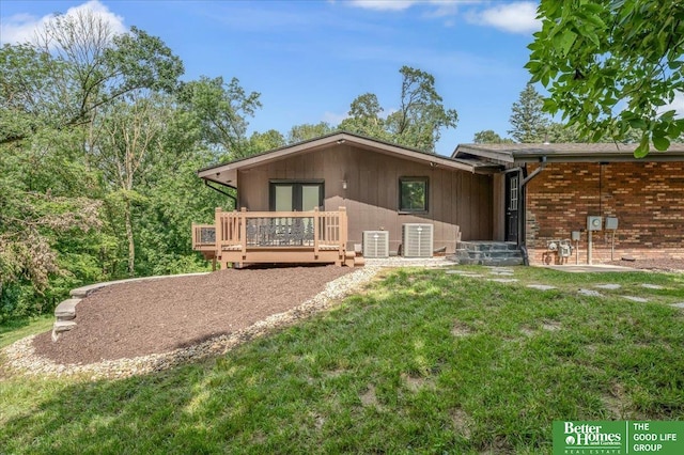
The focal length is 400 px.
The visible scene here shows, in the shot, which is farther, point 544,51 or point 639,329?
point 639,329

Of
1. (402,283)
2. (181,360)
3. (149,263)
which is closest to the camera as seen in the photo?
(181,360)

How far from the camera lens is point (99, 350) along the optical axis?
17.1 ft

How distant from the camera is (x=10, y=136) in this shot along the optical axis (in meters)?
12.4

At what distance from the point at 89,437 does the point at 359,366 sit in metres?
2.29

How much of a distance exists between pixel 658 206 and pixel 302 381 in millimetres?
9722

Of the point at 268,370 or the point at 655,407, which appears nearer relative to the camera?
the point at 655,407

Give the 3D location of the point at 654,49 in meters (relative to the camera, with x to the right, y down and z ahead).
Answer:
(2.05, -1.17, 2.62)

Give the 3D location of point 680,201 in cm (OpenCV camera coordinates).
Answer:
(779, -60, 919)

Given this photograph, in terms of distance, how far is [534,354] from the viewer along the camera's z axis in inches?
135

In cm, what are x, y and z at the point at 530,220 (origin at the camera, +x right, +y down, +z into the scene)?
(433, -16, 915)

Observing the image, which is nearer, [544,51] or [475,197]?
[544,51]

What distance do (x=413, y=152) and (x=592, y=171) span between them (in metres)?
4.10

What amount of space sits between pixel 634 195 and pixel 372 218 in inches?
242

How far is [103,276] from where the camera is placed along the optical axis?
16.3 metres

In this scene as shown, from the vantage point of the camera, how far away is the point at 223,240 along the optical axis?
882 centimetres

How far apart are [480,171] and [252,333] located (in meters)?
7.84

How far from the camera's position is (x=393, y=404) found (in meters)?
3.02

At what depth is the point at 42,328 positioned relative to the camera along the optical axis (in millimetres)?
8508

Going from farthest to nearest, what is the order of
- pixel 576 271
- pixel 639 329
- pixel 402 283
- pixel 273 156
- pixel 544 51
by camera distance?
1. pixel 273 156
2. pixel 576 271
3. pixel 402 283
4. pixel 639 329
5. pixel 544 51

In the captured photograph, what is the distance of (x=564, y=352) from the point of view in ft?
11.3

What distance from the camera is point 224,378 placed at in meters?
3.76

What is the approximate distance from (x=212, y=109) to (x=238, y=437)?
21595 mm
